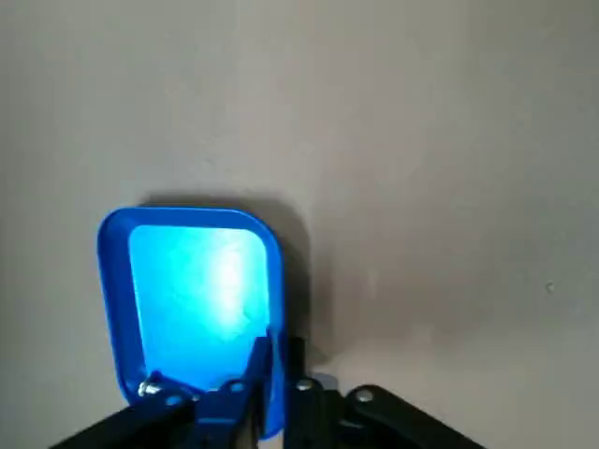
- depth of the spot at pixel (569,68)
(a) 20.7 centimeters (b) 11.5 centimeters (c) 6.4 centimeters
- (b) 11.5 centimeters
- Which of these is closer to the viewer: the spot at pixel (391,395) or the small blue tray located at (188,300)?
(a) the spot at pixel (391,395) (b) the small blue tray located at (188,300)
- (a) the spot at pixel (391,395)
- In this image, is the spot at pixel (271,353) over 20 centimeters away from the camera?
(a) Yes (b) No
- (b) No
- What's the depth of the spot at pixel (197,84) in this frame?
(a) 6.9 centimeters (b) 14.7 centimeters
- (b) 14.7 centimeters
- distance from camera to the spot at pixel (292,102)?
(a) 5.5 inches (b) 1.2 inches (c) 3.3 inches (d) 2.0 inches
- (a) 5.5 inches
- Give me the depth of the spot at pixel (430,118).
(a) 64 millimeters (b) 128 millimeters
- (b) 128 millimeters
